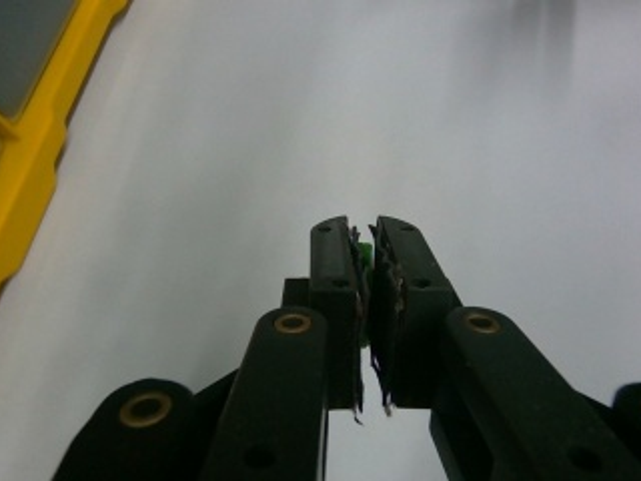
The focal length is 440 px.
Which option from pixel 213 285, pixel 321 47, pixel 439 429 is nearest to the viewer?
pixel 439 429

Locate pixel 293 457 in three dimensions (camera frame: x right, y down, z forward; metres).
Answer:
(-0.003, 0.024, 0.048)

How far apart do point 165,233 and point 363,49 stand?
0.162m

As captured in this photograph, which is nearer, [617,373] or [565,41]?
[617,373]

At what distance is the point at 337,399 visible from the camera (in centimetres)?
8.1

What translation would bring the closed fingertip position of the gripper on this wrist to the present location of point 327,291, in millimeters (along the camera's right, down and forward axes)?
(-8, 2, -34)

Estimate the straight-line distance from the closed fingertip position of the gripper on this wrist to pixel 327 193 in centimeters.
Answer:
12.1

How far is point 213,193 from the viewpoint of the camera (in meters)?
0.228

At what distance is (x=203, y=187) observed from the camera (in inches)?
9.01

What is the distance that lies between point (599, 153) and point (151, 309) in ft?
0.837

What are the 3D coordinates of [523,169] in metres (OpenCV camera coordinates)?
(0.112, -0.039, 0.239)

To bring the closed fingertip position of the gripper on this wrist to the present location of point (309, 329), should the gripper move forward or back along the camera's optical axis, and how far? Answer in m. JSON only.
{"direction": "back", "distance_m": 0.043}

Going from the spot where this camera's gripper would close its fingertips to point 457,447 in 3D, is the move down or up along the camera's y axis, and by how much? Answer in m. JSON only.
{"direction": "down", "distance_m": 0.025}

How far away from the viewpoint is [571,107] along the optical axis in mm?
256

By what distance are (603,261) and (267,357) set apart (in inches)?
8.65

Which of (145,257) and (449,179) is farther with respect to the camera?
(449,179)

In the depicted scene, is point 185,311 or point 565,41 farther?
point 565,41

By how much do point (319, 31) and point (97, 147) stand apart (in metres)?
0.149

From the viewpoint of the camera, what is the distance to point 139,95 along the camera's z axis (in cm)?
24.9

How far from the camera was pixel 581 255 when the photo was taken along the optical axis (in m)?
0.222

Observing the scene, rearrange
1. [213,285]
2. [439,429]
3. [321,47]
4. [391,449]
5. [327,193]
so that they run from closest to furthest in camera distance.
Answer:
[439,429] → [391,449] → [213,285] → [327,193] → [321,47]

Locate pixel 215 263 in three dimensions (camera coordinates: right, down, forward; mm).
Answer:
(-52, 11, 214)

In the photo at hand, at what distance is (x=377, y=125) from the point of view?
24.7cm

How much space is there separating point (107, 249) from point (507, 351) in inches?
7.91

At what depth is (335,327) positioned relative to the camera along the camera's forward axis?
0.081 metres

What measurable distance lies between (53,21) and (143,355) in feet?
0.587

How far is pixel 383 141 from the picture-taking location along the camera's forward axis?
0.243 meters
